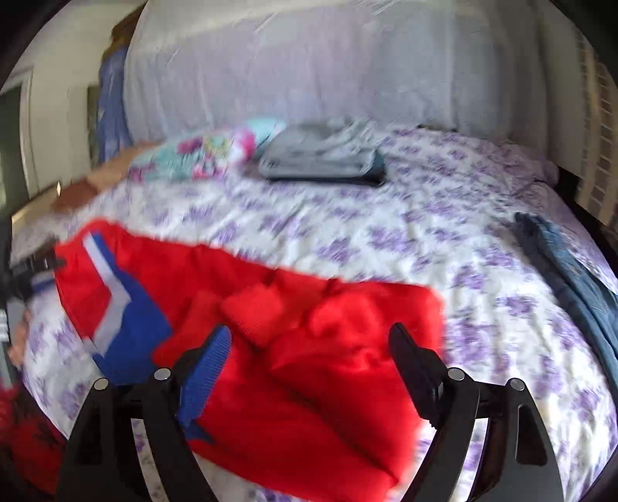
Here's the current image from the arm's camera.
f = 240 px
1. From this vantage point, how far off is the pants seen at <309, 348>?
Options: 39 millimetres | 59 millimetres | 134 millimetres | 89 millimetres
134 millimetres
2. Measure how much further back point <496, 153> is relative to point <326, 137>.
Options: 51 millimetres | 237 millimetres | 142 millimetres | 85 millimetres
85 millimetres
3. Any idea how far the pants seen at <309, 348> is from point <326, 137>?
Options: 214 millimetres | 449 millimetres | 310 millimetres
449 millimetres
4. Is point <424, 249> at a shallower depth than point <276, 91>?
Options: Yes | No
Yes
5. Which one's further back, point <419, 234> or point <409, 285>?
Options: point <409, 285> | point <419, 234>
point <419, 234>
